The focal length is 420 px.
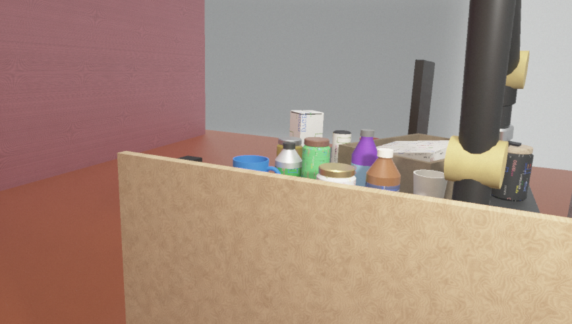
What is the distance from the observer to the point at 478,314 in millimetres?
504

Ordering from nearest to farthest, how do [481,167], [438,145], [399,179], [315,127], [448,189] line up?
[481,167] < [399,179] < [448,189] < [438,145] < [315,127]

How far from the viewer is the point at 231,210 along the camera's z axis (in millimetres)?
629

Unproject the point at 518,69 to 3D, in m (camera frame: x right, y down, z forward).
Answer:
(0.457, -0.181, 0.829)

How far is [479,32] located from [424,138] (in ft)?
2.408

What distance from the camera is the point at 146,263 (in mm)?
726

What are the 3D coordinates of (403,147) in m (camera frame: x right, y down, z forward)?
(0.303, -0.038, 1.093)

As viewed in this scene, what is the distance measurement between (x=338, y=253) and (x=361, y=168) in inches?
14.43

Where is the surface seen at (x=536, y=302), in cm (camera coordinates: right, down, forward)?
(28.2, 15.8, 47.5)

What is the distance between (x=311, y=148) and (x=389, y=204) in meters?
0.427

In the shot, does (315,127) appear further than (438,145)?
Yes

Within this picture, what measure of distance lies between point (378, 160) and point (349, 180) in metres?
0.080

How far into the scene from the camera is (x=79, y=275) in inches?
80.36

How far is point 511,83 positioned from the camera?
850 millimetres

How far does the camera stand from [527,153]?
103.3 centimetres

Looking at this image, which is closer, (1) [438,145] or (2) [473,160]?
(2) [473,160]

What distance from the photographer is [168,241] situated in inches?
27.34

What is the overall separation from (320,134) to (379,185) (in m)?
0.395

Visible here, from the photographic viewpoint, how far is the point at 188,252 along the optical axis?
680 millimetres

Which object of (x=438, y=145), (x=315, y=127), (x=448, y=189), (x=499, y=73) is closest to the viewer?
(x=499, y=73)

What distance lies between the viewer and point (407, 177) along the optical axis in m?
0.944

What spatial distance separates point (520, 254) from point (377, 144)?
0.721 m

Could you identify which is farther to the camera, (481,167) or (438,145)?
(438,145)
